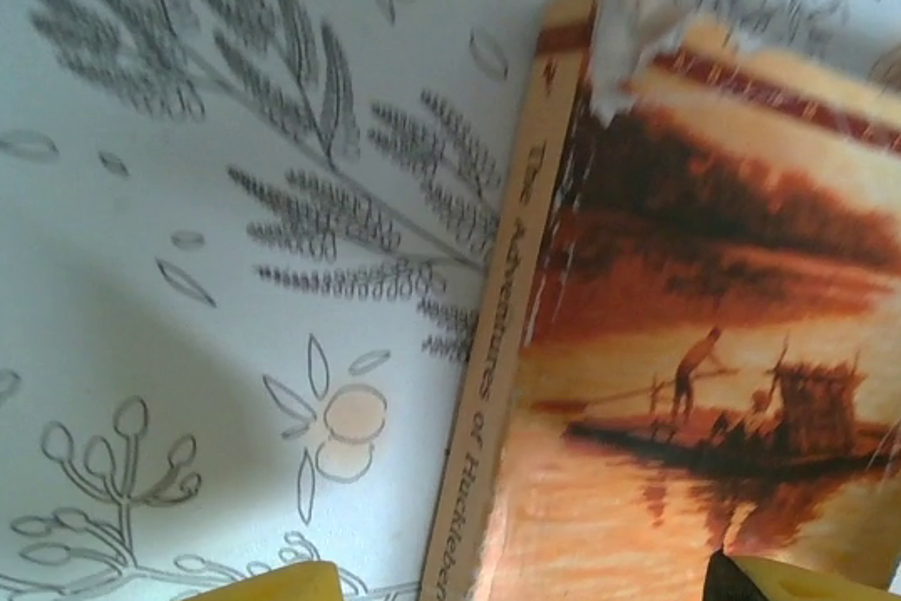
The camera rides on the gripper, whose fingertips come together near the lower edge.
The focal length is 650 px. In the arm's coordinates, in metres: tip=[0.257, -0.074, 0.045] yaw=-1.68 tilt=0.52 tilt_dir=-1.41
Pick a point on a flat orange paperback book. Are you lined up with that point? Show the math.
Flat orange paperback book: pixel (731, 365)
Where the gripper would land: (485, 536)
Error right in the picture ≈ 0.048 m
Error up in the picture ≈ 0.022 m
Picture right, in the arm's axes = (cos(yaw), sin(yaw)) = (cos(-1.68), sin(-1.68)) = (-0.109, -0.994)
Picture up, in the arm's axes = (-sin(yaw), cos(yaw)) = (0.994, -0.109)
Move = error right · picture right + error up · picture up = 0.048 · (-0.109, -0.994) + 0.022 · (0.994, -0.109) = (0.017, -0.050) m
Target = tip + move = (0.257, -0.074) + (0.017, -0.050) = (0.274, -0.124) m
Distance to move = √(0.017² + (-0.050)²) = 0.053 m
Lined up (within 0.02 m)? 0.053 ≥ 0.02, so no
